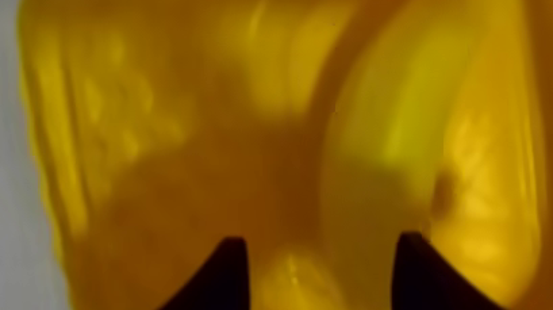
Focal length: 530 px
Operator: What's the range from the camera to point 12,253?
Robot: around 29.3 centimeters
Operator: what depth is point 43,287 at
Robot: around 28.9 centimeters
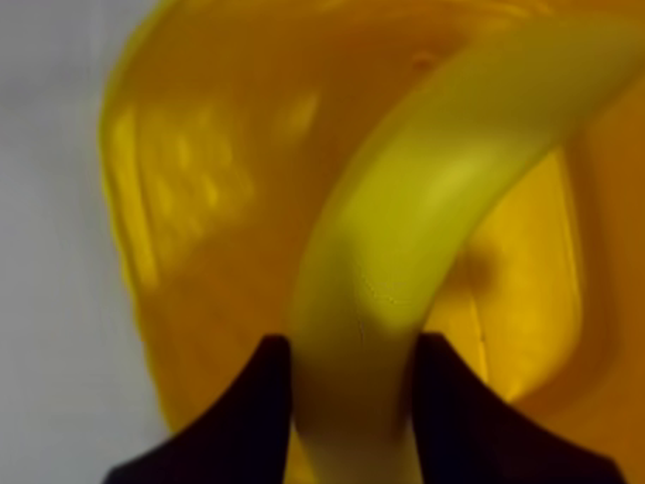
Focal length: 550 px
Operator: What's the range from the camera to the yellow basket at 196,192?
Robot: around 21.3 centimeters
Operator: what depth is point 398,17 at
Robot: around 23.2 centimeters
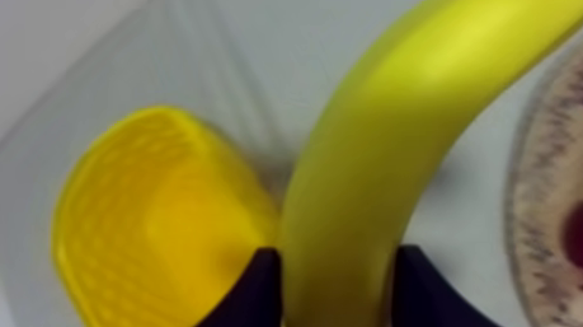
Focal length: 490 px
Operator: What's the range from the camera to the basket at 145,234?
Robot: around 47.4 centimeters
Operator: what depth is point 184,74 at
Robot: around 48.8 centimeters
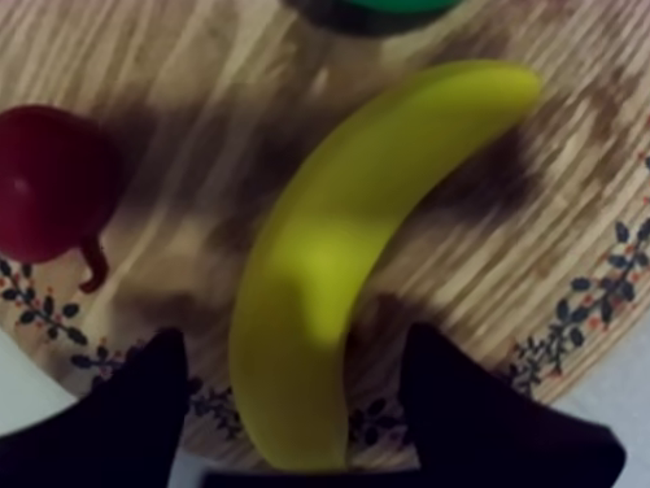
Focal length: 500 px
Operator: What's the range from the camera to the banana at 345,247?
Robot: around 14.1 centimeters
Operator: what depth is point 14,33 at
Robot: around 15.5 centimeters
